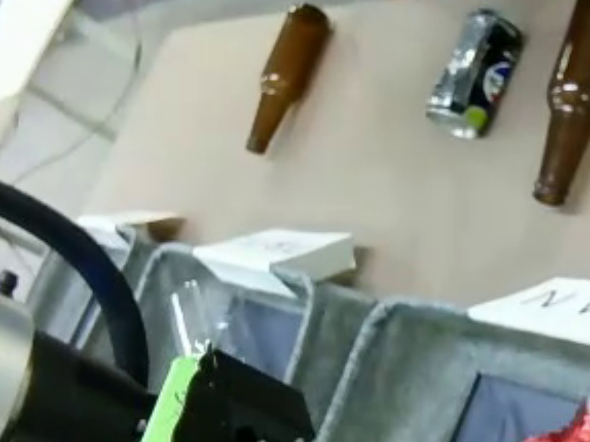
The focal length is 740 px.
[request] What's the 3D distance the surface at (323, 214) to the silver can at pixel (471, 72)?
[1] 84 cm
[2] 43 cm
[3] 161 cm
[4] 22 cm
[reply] [4] 22 cm
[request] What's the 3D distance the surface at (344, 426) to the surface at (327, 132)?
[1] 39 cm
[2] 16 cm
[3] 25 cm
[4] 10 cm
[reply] [1] 39 cm
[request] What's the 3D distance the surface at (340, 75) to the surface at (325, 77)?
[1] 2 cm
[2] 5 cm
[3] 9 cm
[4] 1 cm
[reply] [1] 2 cm
